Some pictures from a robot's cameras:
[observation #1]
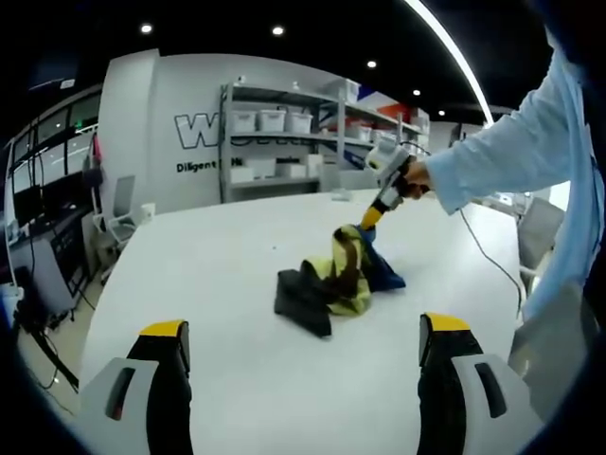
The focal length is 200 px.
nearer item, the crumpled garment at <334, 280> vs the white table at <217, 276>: crumpled garment
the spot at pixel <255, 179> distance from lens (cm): 215.3
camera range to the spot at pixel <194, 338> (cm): 23.2
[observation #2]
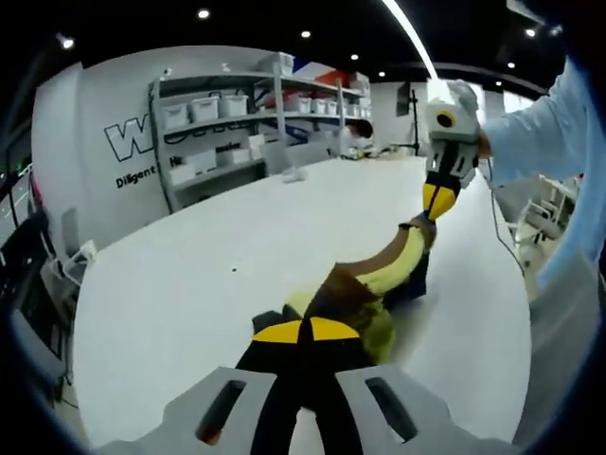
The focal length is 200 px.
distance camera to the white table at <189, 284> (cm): 35.3
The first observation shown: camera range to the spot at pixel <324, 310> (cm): 29.3
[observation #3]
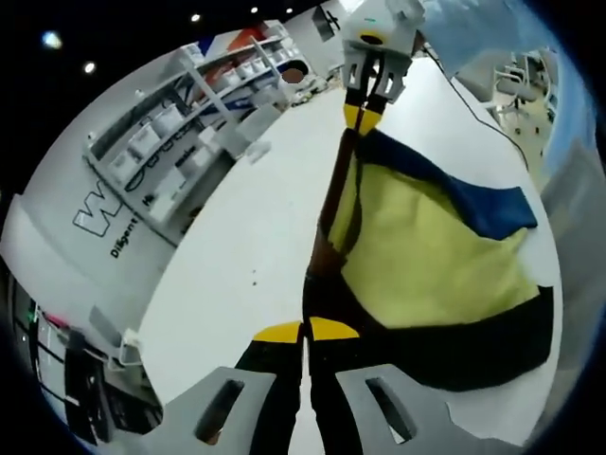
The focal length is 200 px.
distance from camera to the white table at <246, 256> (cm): 47.8
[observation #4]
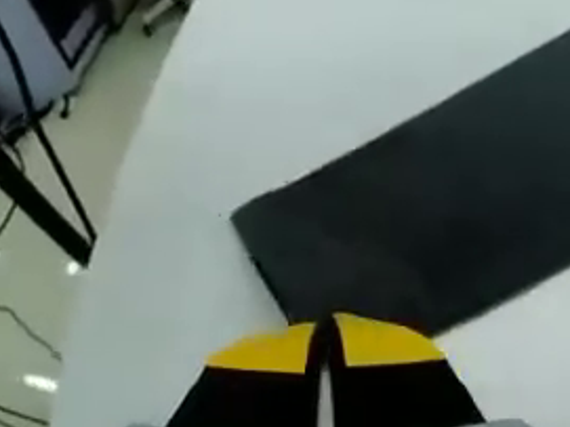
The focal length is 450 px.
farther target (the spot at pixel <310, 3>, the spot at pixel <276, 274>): spot at pixel <310, 3>
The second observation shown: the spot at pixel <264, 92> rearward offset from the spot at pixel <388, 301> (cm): 232.6
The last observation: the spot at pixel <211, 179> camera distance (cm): 21.7
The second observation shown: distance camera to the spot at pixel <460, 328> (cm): 20.4
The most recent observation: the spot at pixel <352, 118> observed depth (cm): 21.4
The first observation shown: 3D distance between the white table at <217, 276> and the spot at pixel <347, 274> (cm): 27.1
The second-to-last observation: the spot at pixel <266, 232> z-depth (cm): 50.0
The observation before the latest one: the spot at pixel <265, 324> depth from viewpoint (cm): 32.9
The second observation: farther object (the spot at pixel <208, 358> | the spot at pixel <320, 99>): spot at pixel <320, 99>
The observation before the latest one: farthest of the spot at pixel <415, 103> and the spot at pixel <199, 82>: spot at pixel <199, 82>
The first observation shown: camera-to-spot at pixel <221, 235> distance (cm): 60.6
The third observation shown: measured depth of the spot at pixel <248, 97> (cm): 300.9
